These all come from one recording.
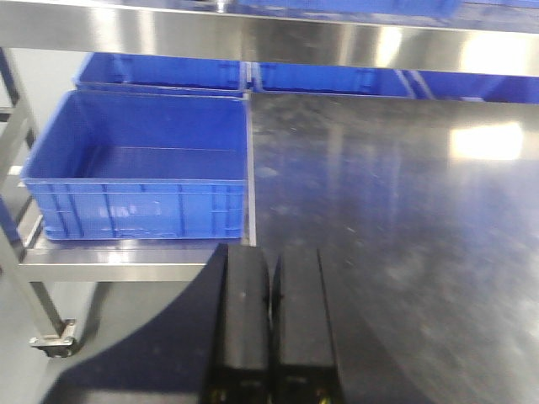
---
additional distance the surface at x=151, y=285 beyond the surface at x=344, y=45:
0.766 meters
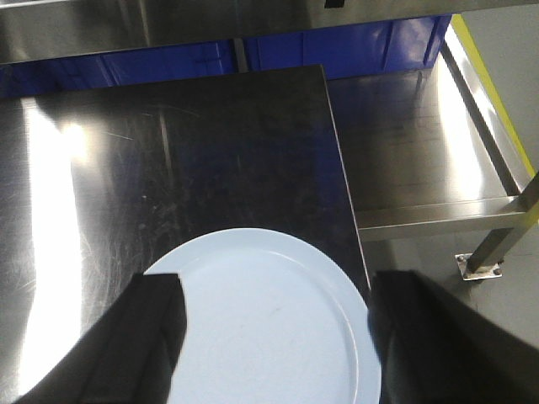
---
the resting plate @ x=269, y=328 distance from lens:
0.298 meters
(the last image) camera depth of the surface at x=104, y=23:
0.407 meters
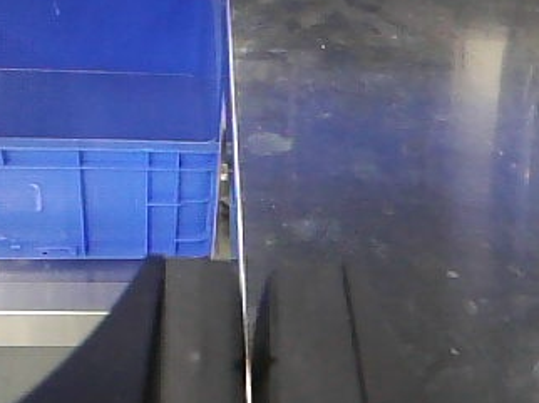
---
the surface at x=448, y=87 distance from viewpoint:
0.475 meters
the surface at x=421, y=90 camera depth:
0.470 meters
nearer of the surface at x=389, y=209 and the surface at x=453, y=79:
The surface at x=389, y=209
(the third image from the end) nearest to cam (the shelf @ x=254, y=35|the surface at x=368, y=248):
The surface at x=368, y=248
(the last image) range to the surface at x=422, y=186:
0.417 meters
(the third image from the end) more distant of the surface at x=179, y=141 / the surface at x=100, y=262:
The surface at x=179, y=141
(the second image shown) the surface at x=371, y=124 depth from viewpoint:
0.946 meters
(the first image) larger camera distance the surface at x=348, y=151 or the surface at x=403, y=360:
The surface at x=348, y=151
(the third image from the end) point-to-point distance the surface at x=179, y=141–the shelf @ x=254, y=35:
0.664 meters
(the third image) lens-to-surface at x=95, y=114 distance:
1.051 meters
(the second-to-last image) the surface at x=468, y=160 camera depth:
0.861 meters
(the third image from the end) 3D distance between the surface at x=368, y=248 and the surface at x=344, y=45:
0.285 meters
